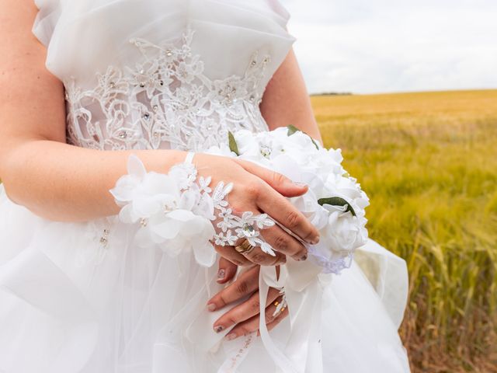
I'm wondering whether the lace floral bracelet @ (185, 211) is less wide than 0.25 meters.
yes

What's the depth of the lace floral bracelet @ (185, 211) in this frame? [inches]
Around 38.9 inches.

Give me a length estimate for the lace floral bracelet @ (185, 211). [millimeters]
Roughly 220 millimeters at its longest.

